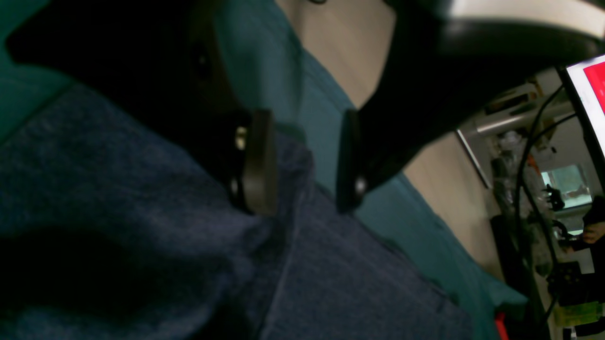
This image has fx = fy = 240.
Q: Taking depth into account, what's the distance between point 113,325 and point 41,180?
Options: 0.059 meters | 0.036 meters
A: 0.059 meters
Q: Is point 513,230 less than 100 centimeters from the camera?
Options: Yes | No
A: Yes
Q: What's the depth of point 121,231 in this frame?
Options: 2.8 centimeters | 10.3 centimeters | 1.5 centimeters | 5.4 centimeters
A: 10.3 centimeters
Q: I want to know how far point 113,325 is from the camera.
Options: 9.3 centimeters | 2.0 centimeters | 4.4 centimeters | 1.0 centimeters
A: 9.3 centimeters
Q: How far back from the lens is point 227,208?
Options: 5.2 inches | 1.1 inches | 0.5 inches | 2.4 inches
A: 5.2 inches
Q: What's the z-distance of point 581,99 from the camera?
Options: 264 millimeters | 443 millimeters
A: 443 millimeters
